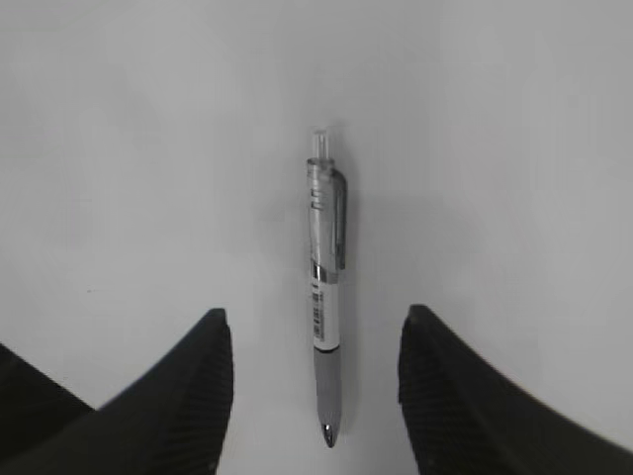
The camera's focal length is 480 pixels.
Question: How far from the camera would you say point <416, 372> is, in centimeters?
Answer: 10.3 centimeters.

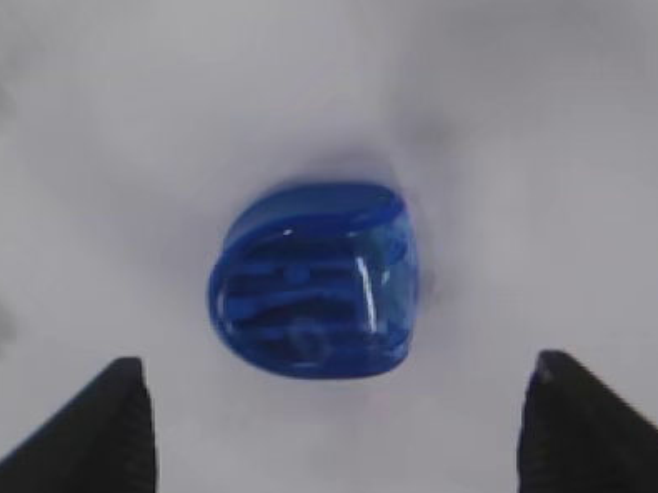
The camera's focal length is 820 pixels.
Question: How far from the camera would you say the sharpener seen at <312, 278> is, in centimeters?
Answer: 15.7 centimeters.

